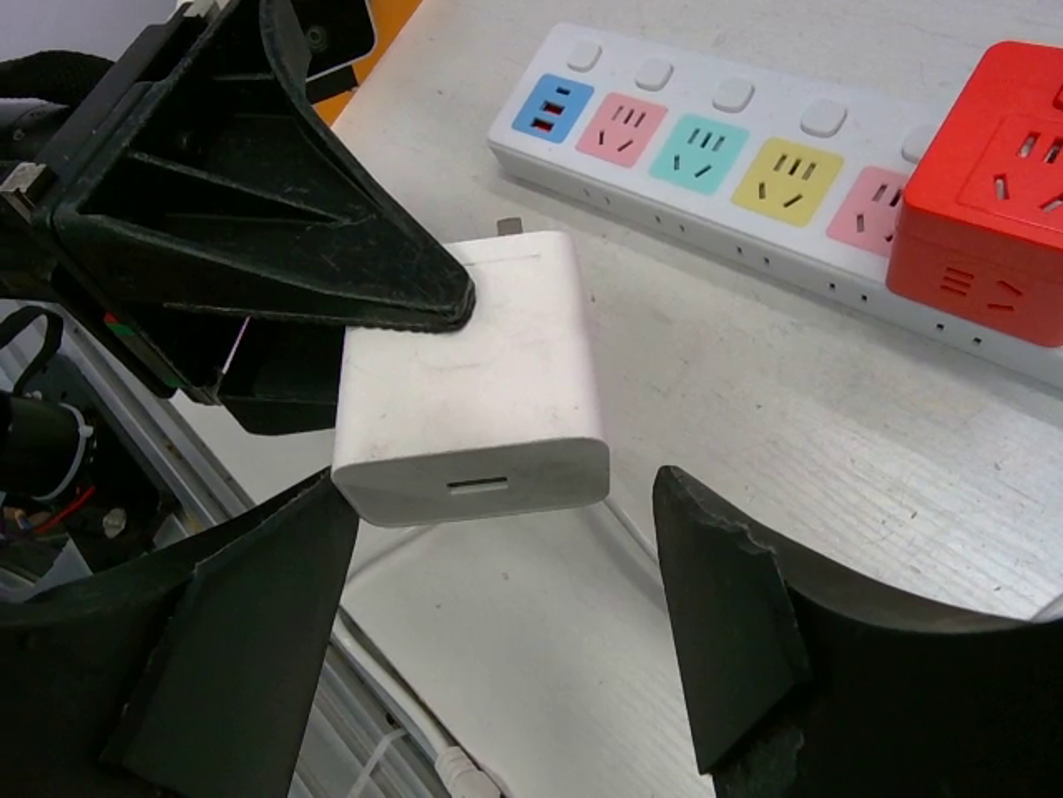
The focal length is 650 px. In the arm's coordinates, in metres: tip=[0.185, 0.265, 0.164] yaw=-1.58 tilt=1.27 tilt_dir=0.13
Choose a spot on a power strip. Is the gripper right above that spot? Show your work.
Power strip: at (776, 173)
Going straight down, the gripper lands at: (504, 481)
Offset right in the picture ≈ 0.069 m
Offset up in the picture ≈ 0.150 m
Picture right, in the arm's axes = (cos(yaw), sin(yaw)) = (cos(-1.58), sin(-1.58)) = (-0.009, -1.000)
Picture up, in the arm's axes = (-sin(yaw), cos(yaw)) = (1.000, -0.009)
Move = offset right × picture right + offset up × picture up = 0.069 × (-0.009, -1.000) + 0.150 × (1.000, -0.009) = (0.149, -0.070) m
Target = tip + move = (0.185, 0.265) + (0.149, -0.070) = (0.334, 0.195) m
Distance to move = √(0.149² + (-0.070)²) = 0.165 m
Lined up (within 0.02 m)? 0.165 ≥ 0.02, so no
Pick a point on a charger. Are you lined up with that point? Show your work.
Charger: at (474, 423)
Going straight down, the gripper lands at: (504, 481)
Offset right in the picture ≈ 0.008 m (measured parallel to the ground, though from here the point appears left of the landing spot)
Offset up in the picture ≈ 0.005 m
Picture right, in the arm's axes = (cos(yaw), sin(yaw)) = (cos(-1.58), sin(-1.58)) = (-0.009, -1.000)
Picture up, in the arm's axes = (-sin(yaw), cos(yaw)) = (1.000, -0.009)
Move = offset right × picture right + offset up × picture up = 0.008 × (-0.009, -1.000) + 0.005 × (1.000, -0.009) = (0.005, -0.008) m
Target = tip + move = (0.185, 0.265) + (0.005, -0.008) = (0.190, 0.257) m
Distance to move = √(0.005² + (-0.008)²) = 0.009 m
Lined up (within 0.02 m)? 0.009 < 0.02, so yes
